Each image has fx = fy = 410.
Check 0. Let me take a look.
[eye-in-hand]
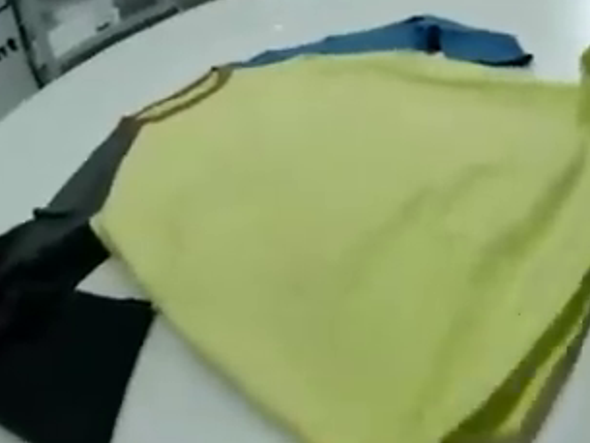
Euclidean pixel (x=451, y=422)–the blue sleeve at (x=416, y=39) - 40.4 centimeters
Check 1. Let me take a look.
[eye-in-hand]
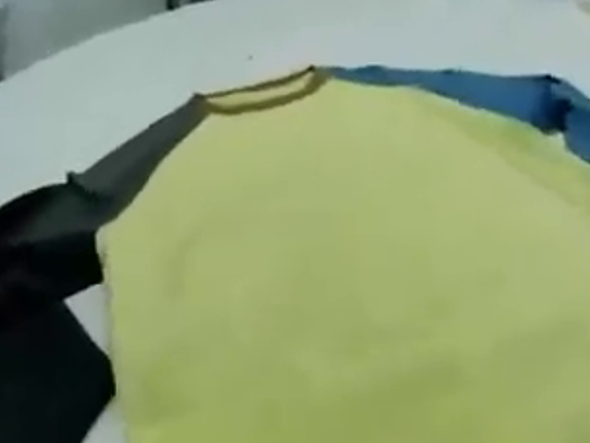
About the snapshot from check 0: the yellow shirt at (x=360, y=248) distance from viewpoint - 18.6 centimeters
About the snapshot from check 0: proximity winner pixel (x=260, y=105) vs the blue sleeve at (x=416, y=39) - Pixel (x=260, y=105)
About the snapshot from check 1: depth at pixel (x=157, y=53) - 57.3 centimeters
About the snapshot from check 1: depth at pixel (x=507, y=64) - 43.4 centimeters
